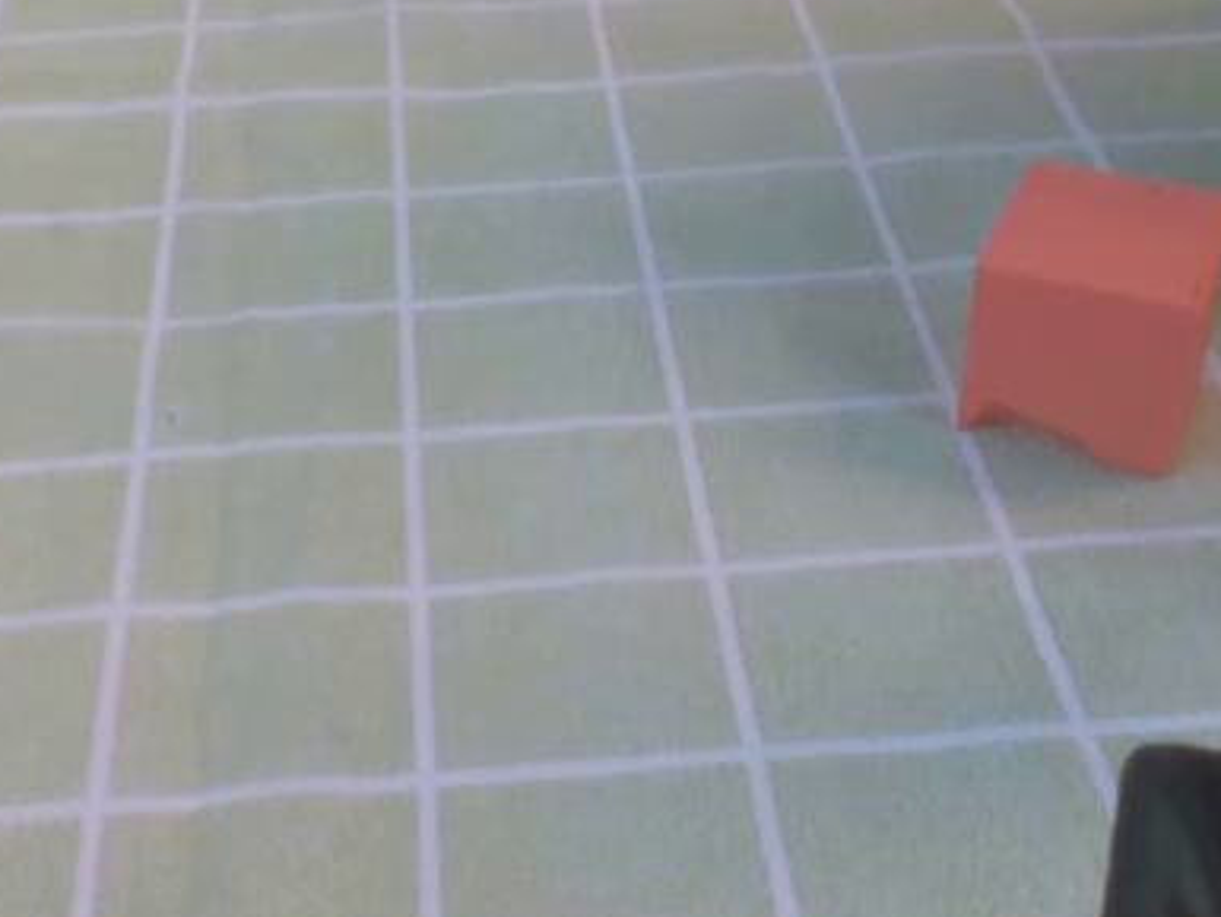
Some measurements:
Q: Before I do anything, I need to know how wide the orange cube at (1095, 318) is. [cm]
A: Just about 3.7 cm.
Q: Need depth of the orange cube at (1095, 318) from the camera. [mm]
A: Its depth is about 305 mm.
